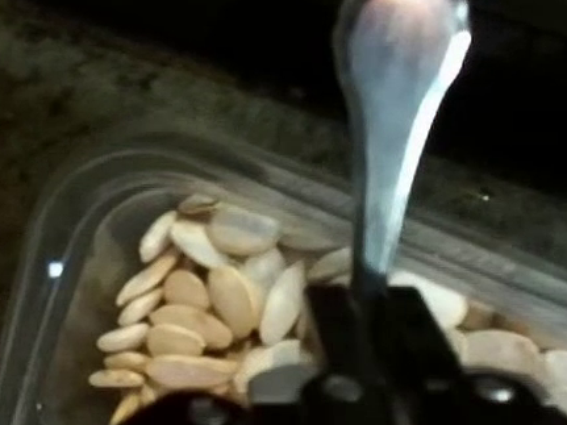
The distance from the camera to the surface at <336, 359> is 141 millimetres.
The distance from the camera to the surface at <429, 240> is 230 millimetres.
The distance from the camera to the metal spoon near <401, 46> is 159 millimetres.
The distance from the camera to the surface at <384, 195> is 164 millimetres.
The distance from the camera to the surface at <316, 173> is 232 millimetres.
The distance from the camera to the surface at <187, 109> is 244 millimetres.
